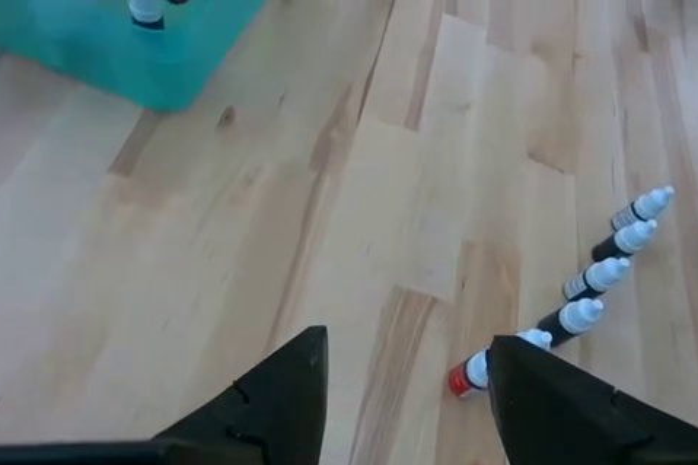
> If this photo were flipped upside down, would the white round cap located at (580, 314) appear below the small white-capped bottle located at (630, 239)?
no
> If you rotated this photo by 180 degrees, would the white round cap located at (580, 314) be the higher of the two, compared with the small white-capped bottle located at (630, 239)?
yes
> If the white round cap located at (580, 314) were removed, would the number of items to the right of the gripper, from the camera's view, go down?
yes
